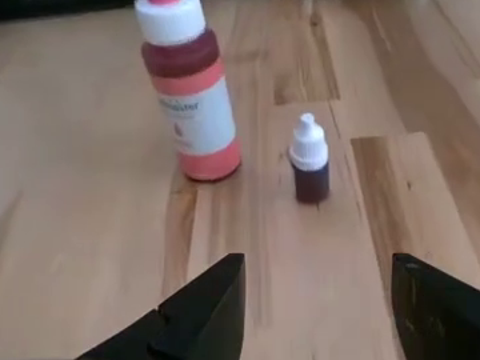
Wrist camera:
> With left and right reversed by mistake, which of the small bottle at pixel (311,159) or the pink bottle at pixel (188,74) would be picked as 'the one on the right'? Format: JSON
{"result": "the pink bottle"}
> Were the wrist camera rolled upside down about its lens axis, would the pink bottle at pixel (188,74) show up to the right or left of the small bottle at pixel (311,159)? Format: JSON
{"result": "right"}
> Scanning the photo from top to bottom, do you reach the pink bottle at pixel (188,74) before the small bottle at pixel (311,159)? Format: JSON
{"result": "yes"}
